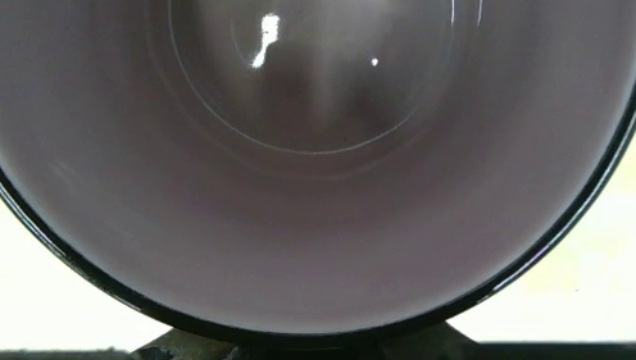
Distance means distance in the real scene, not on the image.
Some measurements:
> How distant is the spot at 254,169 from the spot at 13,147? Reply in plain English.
roughly 0.059 m
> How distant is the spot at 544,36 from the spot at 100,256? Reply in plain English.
roughly 0.084 m
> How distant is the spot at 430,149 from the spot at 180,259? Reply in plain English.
roughly 0.061 m
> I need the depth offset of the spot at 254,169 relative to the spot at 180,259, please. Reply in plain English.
That's about 0.040 m.
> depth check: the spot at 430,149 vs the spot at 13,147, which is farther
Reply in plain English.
The spot at 430,149 is deeper.
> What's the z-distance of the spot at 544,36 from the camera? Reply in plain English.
0.099 m from the camera.
